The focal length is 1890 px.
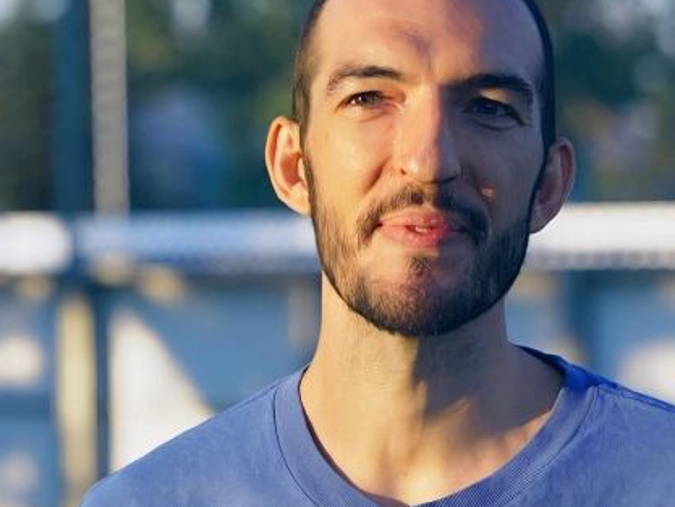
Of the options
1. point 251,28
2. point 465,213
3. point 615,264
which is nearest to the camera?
point 465,213

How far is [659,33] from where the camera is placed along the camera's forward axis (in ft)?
47.0

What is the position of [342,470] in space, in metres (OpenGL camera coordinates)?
(0.01, -0.26, -2.28)

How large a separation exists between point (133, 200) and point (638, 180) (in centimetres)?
266

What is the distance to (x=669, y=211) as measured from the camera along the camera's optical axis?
27.5 feet

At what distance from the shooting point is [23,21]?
28.1m

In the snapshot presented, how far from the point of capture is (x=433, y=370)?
88.6 inches

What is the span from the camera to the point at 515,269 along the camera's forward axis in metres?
2.20

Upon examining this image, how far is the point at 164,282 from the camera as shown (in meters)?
9.38

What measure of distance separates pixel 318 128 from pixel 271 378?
23.2 feet

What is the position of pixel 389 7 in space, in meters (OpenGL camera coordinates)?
(0.06, 0.29, -2.22)

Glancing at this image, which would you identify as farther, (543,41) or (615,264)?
(615,264)

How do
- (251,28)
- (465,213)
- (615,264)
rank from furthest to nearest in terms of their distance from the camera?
(251,28) > (615,264) > (465,213)

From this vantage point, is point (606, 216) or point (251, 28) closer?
point (606, 216)

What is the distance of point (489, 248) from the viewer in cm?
217

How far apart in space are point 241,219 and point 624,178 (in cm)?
188

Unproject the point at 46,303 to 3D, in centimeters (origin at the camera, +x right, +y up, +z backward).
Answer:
(-148, -26, -961)

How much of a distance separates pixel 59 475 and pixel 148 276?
109 cm

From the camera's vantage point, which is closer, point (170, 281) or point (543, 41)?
point (543, 41)

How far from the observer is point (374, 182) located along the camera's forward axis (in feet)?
7.15

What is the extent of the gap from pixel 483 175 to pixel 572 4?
1317cm

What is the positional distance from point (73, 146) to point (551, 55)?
24.0 feet

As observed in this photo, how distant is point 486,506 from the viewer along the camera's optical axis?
2.15 metres
